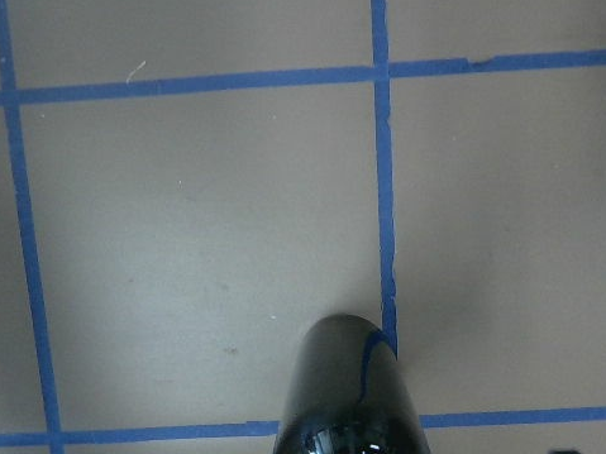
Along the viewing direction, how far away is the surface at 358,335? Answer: 35.6 centimeters
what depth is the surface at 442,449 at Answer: 40.2 centimeters
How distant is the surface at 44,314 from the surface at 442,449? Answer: 29.2 centimeters
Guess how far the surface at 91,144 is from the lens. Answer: 39.0 centimeters
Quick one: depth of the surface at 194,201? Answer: 39.1 centimeters
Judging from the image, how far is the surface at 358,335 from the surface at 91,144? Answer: 21.3 centimeters
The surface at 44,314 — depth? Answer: 40.8 centimeters
